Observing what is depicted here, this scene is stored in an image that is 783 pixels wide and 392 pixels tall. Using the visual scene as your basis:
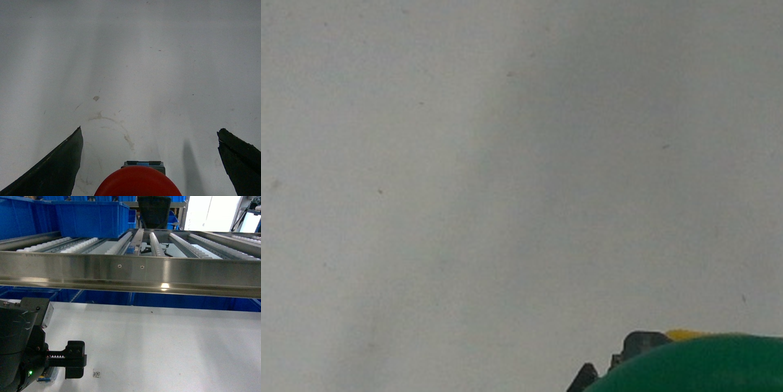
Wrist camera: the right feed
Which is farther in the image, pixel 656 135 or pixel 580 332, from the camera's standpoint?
pixel 656 135

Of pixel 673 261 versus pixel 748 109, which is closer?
pixel 673 261

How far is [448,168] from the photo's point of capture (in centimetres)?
23.5

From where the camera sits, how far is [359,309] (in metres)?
0.212

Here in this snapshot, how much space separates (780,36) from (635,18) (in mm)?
60

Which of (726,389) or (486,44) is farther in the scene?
(486,44)

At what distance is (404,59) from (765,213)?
0.473 ft

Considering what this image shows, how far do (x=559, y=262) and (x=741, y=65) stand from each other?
0.111 m

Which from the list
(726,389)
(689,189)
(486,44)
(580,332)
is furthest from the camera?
(486,44)

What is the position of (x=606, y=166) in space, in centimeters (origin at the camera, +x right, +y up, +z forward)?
(3.0, 1.0, 23.3)

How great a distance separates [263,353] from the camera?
206mm

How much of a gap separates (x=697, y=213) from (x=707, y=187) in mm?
11

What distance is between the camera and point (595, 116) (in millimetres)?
244

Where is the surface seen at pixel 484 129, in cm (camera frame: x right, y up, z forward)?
(-1.3, 2.3, 24.2)

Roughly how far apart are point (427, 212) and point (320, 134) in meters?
0.049

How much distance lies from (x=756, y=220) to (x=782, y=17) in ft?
0.322

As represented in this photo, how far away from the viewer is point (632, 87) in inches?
9.84

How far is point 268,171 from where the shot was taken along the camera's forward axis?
0.775 ft

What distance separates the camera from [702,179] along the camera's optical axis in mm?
230

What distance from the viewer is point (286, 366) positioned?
204mm

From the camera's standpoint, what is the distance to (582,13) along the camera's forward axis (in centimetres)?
26.8

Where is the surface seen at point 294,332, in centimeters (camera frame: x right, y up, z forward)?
(-6.7, -4.2, 20.9)

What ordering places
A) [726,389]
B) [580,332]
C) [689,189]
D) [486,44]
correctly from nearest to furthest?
1. [726,389]
2. [580,332]
3. [689,189]
4. [486,44]
